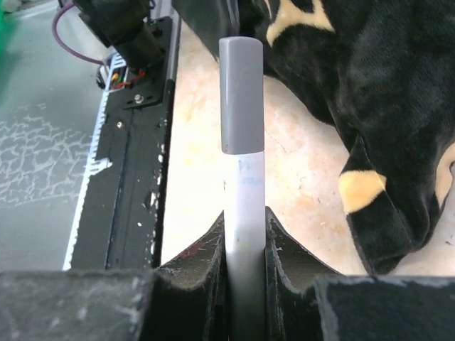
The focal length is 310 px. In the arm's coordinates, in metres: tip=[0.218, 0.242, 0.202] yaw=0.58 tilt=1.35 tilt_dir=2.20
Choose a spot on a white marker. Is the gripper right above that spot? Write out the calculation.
White marker: at (244, 202)
Spot straight below the gripper: (295, 276)
Error right in the picture ≈ 0.015 m (measured in the arm's xy plane; from this camera angle, the point appears left of the landing spot)
Error up in the picture ≈ -0.018 m (measured in the arm's xy plane; from this camera angle, the point appears above the landing spot)
Picture right, in the arm's axes = (cos(yaw), sin(yaw)) = (cos(0.58), sin(0.58)) = (0.836, 0.548)
Picture up, in the arm's axes = (-sin(yaw), cos(yaw)) = (-0.548, 0.836)
Move = error right × picture right + error up × picture up = 0.015 × (0.836, 0.548) + (-0.018) × (-0.548, 0.836) = (0.022, -0.007) m
Goal = tip + move = (0.218, 0.242) + (0.022, -0.007) = (0.240, 0.235) m
Distance to move = √(0.022² + (-0.007)²) = 0.023 m
Lined up (within 0.02 m)? 0.023 ≥ 0.02, so no
